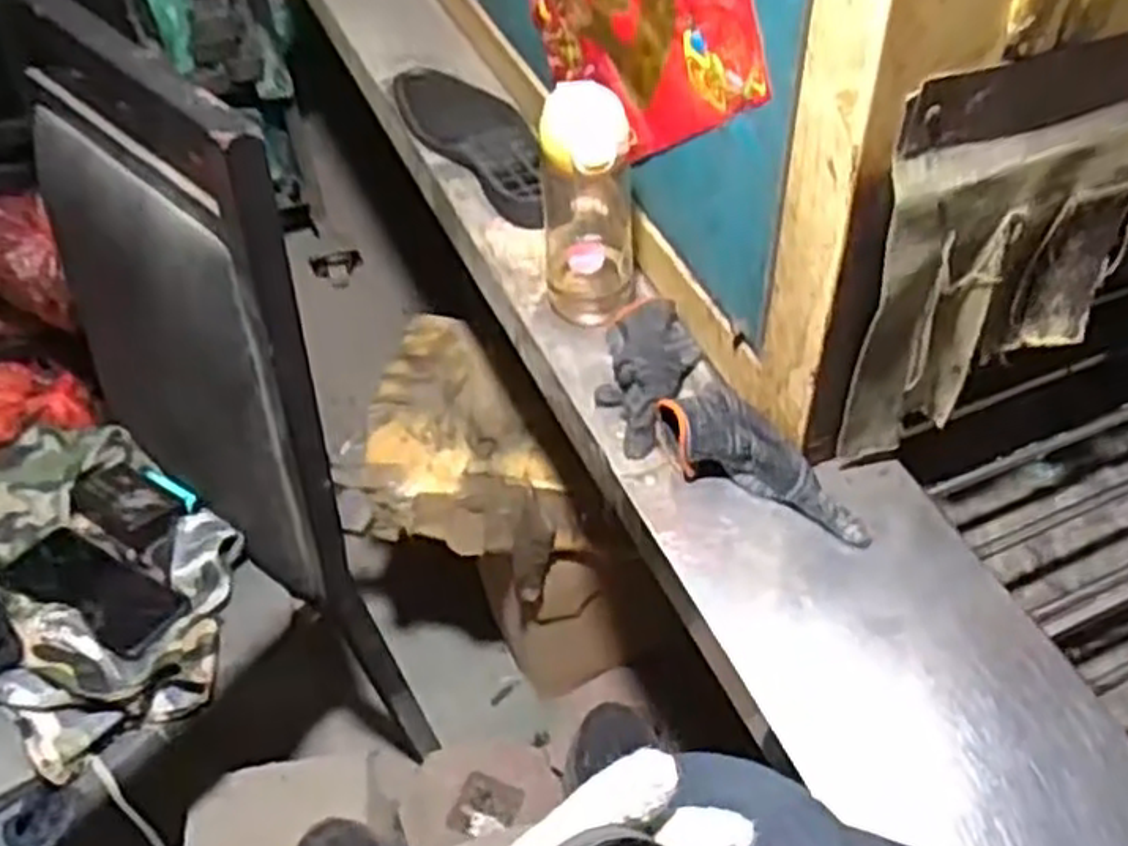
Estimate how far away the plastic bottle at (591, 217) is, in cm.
78.5
